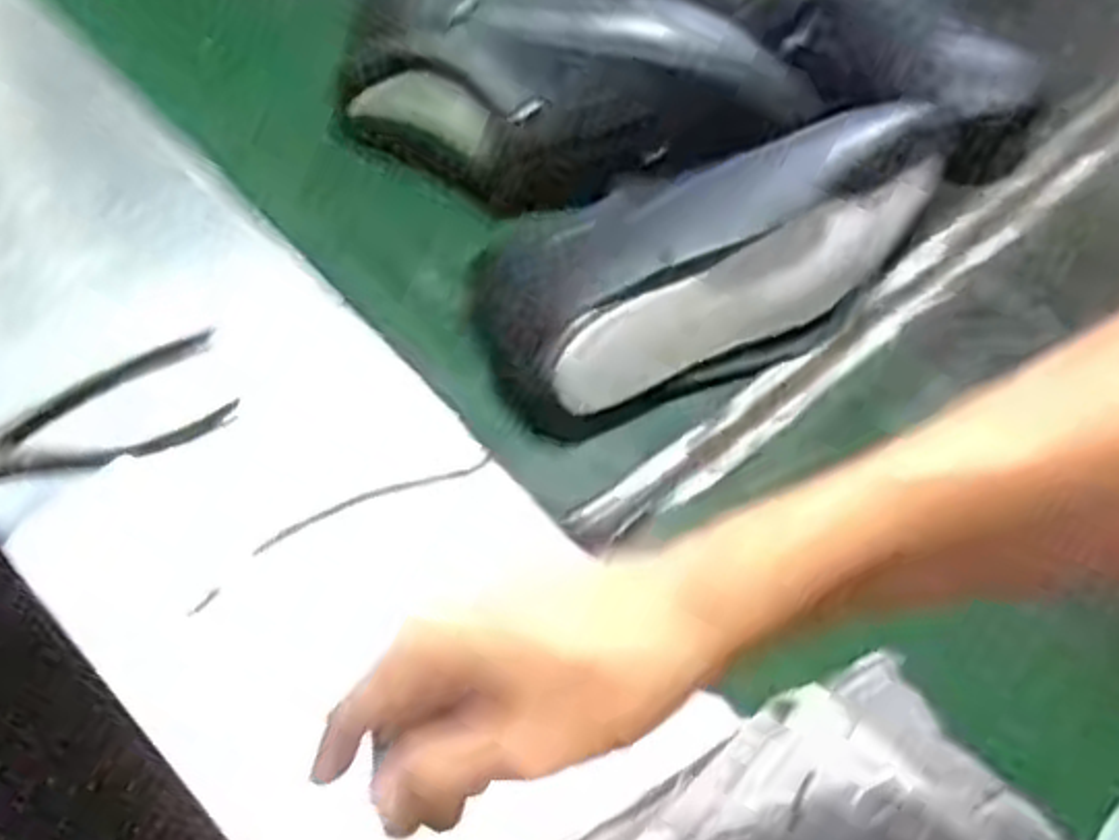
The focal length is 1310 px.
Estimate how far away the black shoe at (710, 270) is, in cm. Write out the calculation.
Opposite edges: (483, 344), (950, 126)
True size across the view ≈ 27.8 cm
Size in pixels = √((950 - 483)² + (344 - 126)²) = 515 px
Depth = focal length × true size / size in pixels = 1310 × 27.8 / 515 = 70.7 cm
